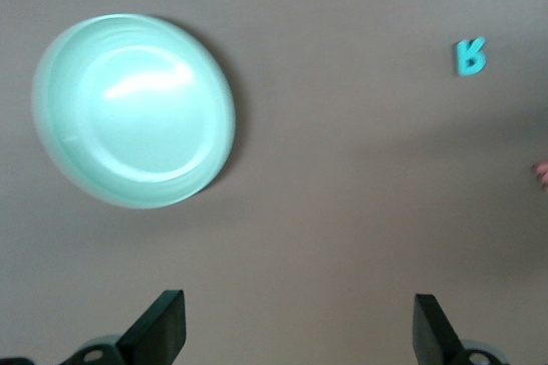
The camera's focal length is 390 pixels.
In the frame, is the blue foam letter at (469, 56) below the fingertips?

No.

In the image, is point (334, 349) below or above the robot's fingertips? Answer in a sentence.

Point (334, 349) appears below the robot's fingertips in the image.

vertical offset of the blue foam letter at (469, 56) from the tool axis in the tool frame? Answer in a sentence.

The TCP, moving up or down in the gripper's frame to center on the blue foam letter at (469, 56), needs to go 0.153 m up.

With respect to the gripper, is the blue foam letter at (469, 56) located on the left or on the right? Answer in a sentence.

To line up with the blue foam letter at (469, 56), the gripper must shift right.

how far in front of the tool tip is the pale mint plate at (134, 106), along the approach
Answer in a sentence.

Counting only the direction the gripper points, the pale mint plate at (134, 106) is ahead of the jaw tips by 0.261 m.

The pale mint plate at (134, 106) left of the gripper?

Yes.

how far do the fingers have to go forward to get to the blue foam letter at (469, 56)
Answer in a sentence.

The forward distance from the fingertips along the approach axis to the blue foam letter at (469, 56) is 0.250 m.

